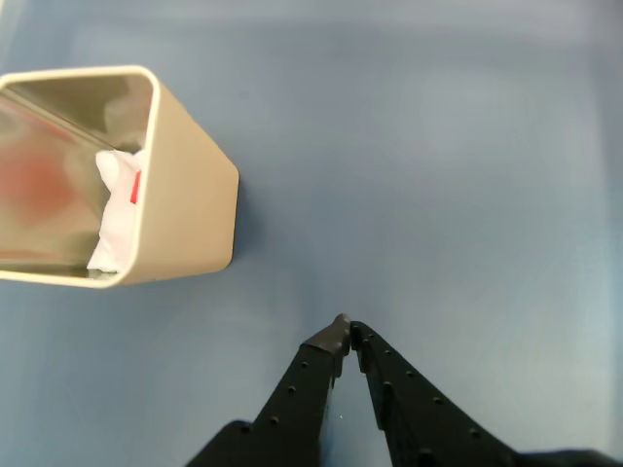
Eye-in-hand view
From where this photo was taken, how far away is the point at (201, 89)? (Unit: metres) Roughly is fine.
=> 0.22
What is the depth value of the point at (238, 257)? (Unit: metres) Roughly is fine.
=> 0.21
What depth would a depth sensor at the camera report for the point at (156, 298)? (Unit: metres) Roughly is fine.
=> 0.21
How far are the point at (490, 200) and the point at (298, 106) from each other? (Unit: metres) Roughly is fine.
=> 0.18
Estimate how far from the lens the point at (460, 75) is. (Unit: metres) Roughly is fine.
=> 0.21
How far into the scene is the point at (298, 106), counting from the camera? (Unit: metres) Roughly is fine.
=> 0.22
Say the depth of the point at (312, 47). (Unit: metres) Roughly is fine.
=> 0.22
